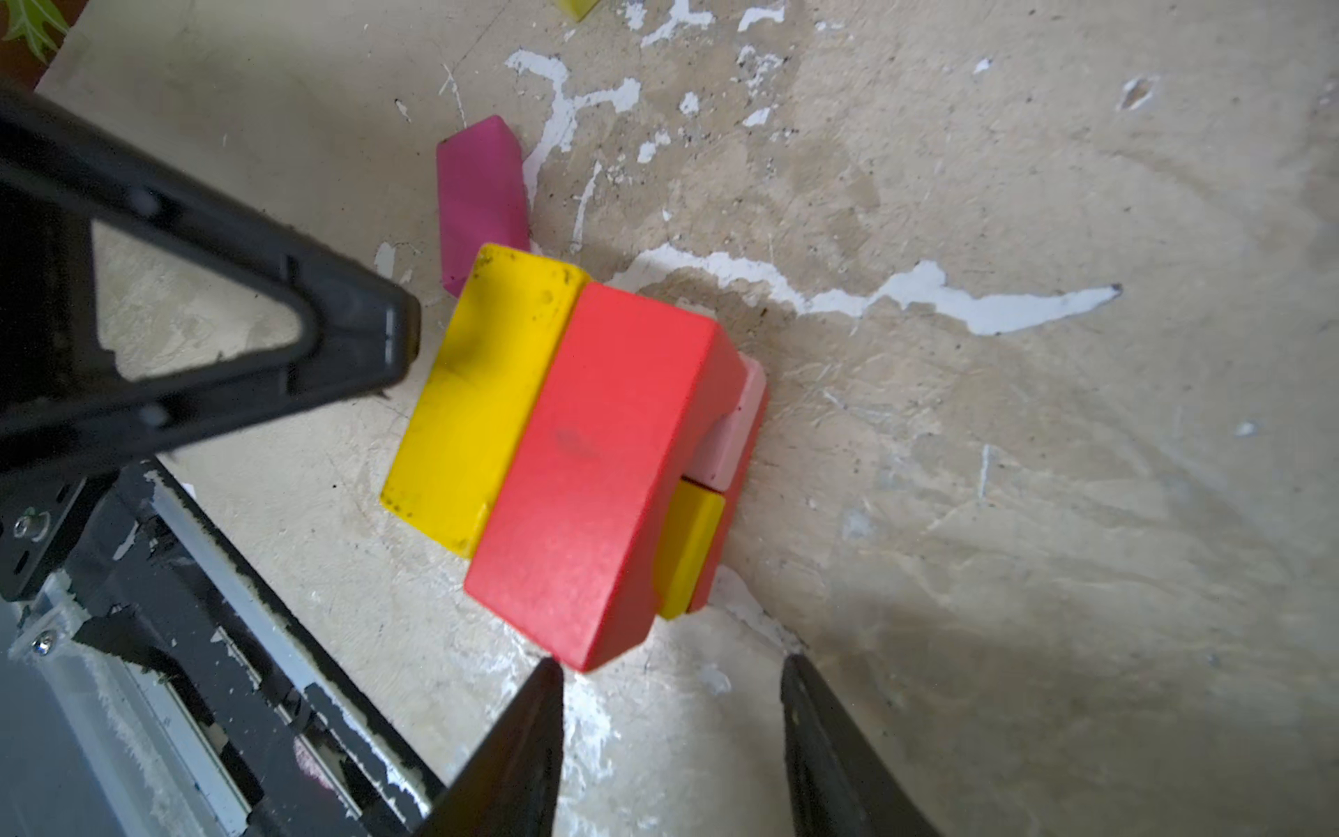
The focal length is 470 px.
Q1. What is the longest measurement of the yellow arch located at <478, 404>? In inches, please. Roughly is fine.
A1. 2 inches

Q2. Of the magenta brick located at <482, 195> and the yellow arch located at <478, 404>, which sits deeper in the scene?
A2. The magenta brick

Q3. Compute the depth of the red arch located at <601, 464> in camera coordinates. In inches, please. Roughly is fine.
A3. 3 inches

